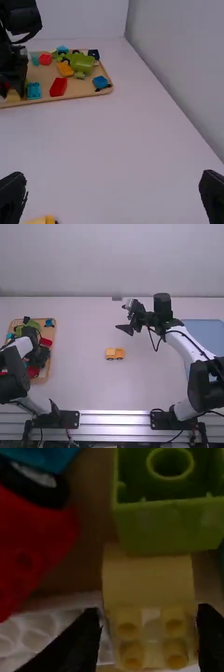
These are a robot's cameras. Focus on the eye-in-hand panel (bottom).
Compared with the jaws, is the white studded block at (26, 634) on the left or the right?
left

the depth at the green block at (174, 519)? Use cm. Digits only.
6.4

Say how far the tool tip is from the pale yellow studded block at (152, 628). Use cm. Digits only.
0.7

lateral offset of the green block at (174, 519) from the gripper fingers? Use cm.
0.6 right

